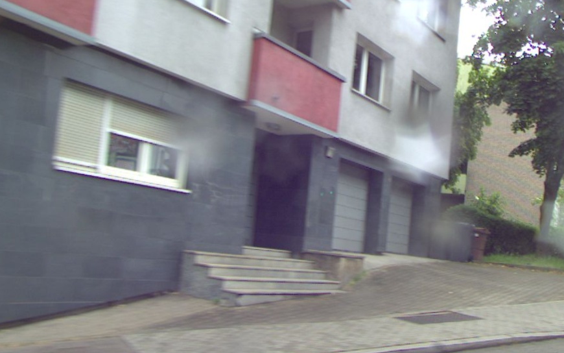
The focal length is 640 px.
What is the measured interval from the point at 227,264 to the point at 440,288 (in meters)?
4.37

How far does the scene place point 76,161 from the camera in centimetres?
898

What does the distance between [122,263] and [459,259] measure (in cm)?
1039

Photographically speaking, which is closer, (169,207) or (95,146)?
(95,146)

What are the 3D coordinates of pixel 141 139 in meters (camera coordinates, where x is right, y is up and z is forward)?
(-2.13, 0.53, 9.88)

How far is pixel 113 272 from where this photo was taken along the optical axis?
366 inches

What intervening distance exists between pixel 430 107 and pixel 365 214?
4.22 meters

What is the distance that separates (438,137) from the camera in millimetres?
18371

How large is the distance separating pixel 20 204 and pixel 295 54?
5.94 m

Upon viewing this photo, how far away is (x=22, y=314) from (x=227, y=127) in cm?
450

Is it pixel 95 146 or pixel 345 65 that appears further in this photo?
pixel 345 65

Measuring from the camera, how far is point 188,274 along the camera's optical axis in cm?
1016

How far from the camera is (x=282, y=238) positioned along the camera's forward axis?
1327 centimetres

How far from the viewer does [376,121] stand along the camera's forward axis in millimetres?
15360

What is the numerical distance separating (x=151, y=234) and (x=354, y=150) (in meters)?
6.26

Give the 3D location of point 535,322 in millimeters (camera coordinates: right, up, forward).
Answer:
(3711, -2044, 9077)

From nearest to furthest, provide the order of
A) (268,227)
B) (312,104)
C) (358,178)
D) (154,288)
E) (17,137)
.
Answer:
(17,137), (154,288), (312,104), (268,227), (358,178)

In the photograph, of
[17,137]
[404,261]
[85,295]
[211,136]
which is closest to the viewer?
[17,137]

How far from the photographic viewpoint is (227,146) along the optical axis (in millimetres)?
11210

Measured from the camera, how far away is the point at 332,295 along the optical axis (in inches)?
432

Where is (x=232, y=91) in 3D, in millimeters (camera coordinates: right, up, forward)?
(-838, 1395, 11100)

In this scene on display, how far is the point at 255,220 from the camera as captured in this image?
13783 mm
